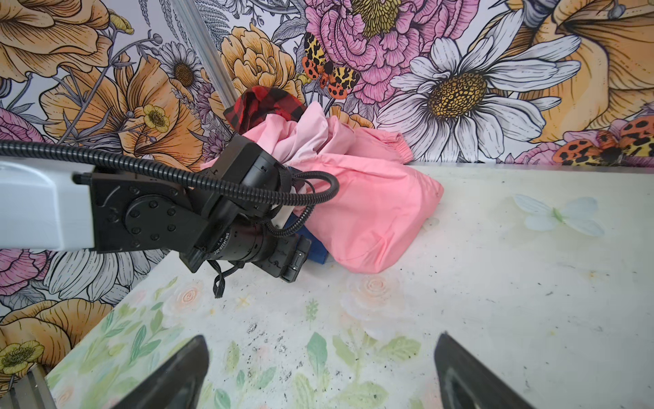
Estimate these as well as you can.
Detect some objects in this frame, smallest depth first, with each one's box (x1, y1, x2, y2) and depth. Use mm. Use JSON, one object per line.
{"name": "pink cloth", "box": [244, 103, 443, 273], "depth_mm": 382}
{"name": "red plaid cloth", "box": [224, 86, 306, 134], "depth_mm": 522}

